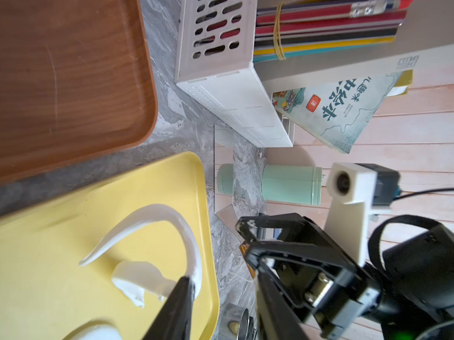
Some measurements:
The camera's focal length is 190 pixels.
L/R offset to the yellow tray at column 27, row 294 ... 11 centimeters left
